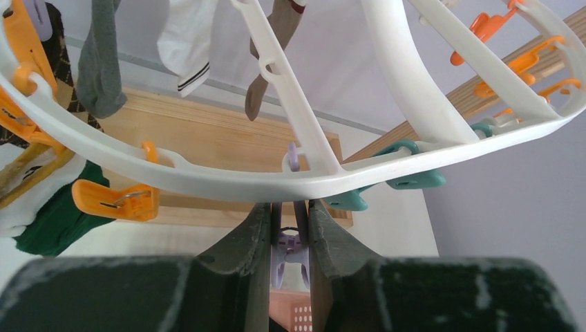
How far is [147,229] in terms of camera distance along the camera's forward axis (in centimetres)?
50.1

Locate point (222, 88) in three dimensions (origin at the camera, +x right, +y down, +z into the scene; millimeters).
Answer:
(-172, -190, 713)

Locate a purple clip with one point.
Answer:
[290, 252]

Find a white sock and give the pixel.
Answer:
[186,41]

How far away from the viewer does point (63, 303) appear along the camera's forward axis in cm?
3.1

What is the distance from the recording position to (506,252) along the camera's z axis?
71.4 cm

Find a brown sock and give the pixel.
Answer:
(284, 23)

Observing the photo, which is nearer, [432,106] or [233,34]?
[432,106]

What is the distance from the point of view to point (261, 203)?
5.01 inches

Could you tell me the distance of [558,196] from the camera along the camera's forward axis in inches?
25.27

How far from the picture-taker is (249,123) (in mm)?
657

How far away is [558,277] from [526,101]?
0.647 metres

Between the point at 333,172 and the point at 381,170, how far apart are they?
23mm

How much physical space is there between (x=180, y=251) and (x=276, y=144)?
31.4cm

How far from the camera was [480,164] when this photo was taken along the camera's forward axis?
806 millimetres

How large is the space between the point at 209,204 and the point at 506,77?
48.1cm

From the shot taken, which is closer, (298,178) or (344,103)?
(298,178)

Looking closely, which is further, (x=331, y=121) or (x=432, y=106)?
(x=331, y=121)

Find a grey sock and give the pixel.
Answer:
[100, 62]

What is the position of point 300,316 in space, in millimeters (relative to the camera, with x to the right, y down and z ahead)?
(10, 264, 522)

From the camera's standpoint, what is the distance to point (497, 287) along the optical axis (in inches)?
1.24

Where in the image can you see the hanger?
(228, 183)
